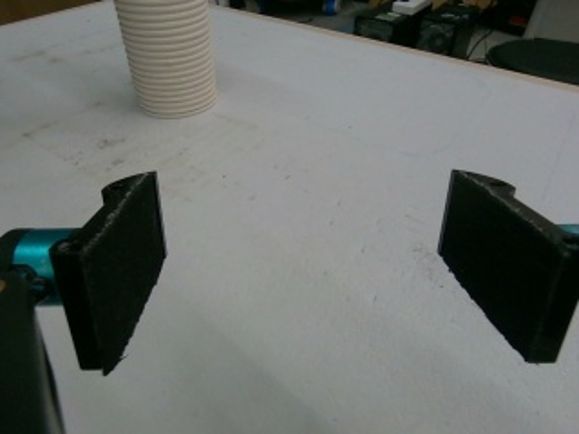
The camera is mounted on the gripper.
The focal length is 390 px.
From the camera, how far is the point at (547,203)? 0.260 m
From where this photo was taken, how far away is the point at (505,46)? 1.082 m
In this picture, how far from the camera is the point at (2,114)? 0.339 m
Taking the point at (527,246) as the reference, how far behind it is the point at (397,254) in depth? 0.142 m
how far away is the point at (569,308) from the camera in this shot 0.078 m
